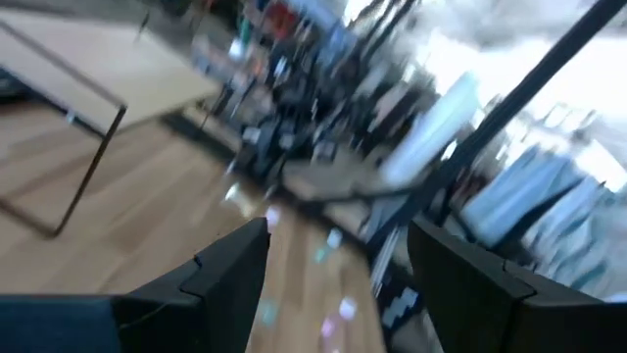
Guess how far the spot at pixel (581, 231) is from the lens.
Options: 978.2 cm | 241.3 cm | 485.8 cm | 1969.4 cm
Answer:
241.3 cm
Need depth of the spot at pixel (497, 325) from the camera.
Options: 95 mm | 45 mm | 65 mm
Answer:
65 mm
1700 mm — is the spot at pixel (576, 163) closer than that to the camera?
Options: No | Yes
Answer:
No
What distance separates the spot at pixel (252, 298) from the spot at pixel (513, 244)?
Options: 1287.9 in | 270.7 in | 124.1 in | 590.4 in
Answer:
124.1 in
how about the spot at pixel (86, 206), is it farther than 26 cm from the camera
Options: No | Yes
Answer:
Yes
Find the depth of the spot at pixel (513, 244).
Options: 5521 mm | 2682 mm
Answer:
2682 mm
